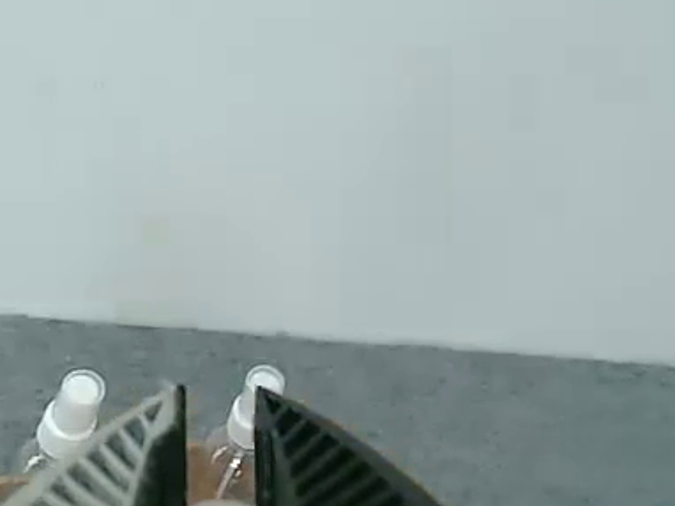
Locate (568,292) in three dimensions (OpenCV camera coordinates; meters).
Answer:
(0.195, 0.034, 0.694)

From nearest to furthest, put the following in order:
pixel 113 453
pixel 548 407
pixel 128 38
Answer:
pixel 113 453 → pixel 128 38 → pixel 548 407

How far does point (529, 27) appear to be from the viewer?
1.753 ft

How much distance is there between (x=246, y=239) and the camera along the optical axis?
1.898 feet

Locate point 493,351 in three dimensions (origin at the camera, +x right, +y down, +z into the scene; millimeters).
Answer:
(137, 86, 710)

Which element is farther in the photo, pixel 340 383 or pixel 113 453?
pixel 340 383

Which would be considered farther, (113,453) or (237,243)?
(237,243)

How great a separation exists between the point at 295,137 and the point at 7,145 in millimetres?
186

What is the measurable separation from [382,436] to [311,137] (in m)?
0.219

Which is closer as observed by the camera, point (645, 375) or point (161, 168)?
point (161, 168)

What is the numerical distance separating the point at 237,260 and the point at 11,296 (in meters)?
0.164

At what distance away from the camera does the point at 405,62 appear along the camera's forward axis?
52.7 cm

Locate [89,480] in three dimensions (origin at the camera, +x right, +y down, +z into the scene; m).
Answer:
(-0.032, 0.029, 0.099)

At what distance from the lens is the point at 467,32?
1.723 ft

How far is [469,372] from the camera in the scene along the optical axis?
672mm

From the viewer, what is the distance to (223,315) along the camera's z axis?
61.5 cm

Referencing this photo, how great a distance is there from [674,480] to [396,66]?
39.0 cm

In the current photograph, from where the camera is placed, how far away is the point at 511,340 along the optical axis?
2.336 feet

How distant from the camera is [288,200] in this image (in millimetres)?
567

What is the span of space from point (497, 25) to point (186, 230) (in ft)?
0.817

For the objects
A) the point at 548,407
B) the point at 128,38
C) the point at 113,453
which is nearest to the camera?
the point at 113,453

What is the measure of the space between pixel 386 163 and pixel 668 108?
21.2cm

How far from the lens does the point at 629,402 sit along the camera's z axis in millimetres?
710
